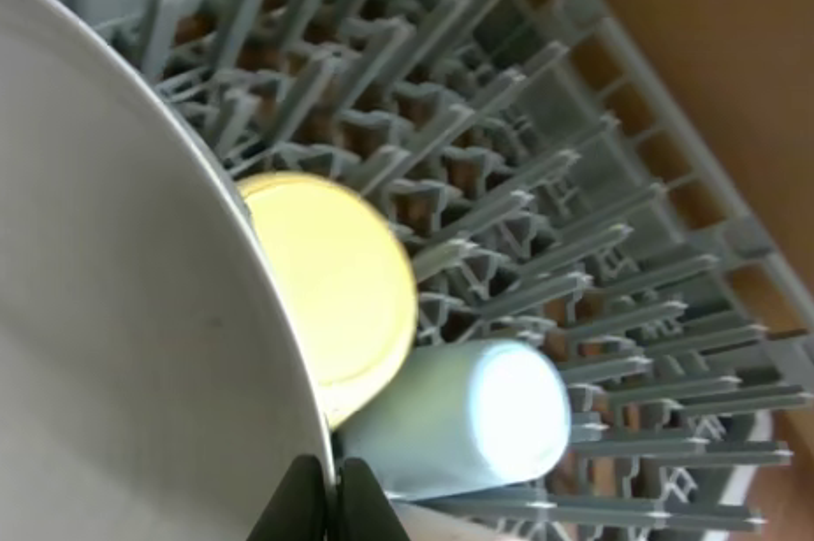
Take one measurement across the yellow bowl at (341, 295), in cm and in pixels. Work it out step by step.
True span ≈ 9.2 cm
Edges: (305, 175), (384, 385)
Span in the image = √((384 - 305)² + (385 - 175)²) = 224 px
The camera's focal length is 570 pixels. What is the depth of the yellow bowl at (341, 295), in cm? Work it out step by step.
Distance from the camera = focal length × true span / span in the image = 570 × 9.2 / 224 = 23.4 cm
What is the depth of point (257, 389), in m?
0.113
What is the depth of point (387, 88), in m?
0.378
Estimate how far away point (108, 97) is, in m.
0.098
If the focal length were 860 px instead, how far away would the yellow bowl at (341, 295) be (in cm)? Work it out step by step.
Distance from the camera = focal length × true span / span in the image = 860 × 9.2 / 224 = 35.3 cm
